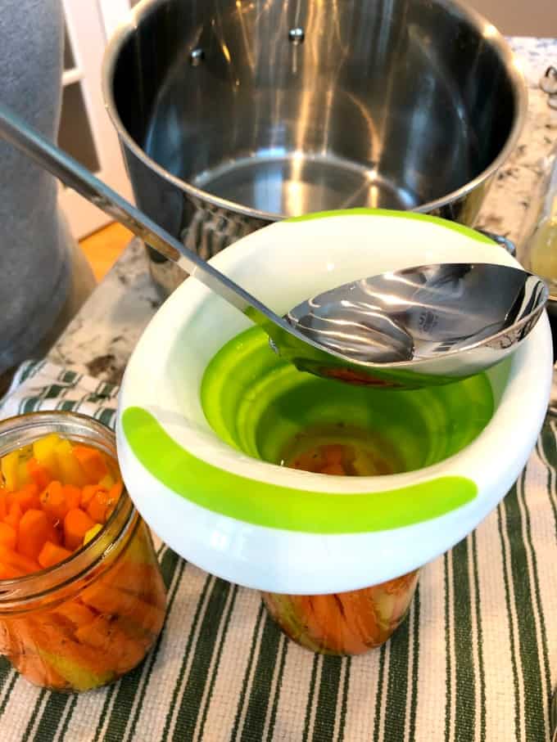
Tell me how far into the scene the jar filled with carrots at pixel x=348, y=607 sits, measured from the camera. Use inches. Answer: Around 17.1 in.
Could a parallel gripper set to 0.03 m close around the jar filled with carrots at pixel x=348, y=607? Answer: Nope
